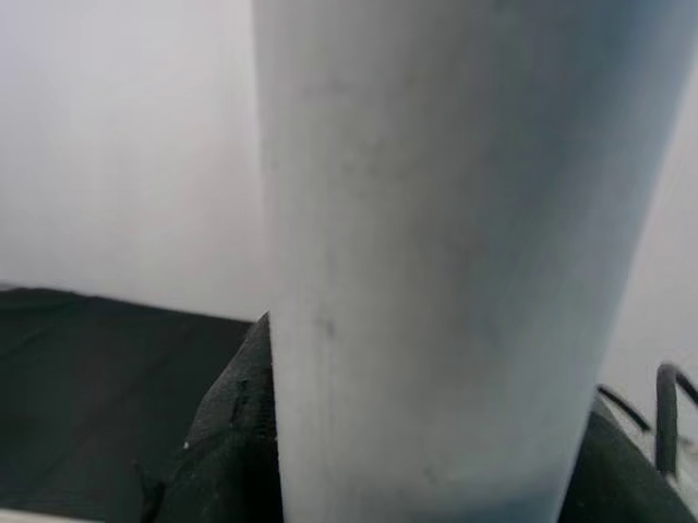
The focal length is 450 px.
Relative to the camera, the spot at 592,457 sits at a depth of 0.07m.
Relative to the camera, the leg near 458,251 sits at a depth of 0.05m.
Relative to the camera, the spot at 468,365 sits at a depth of 0.05m.
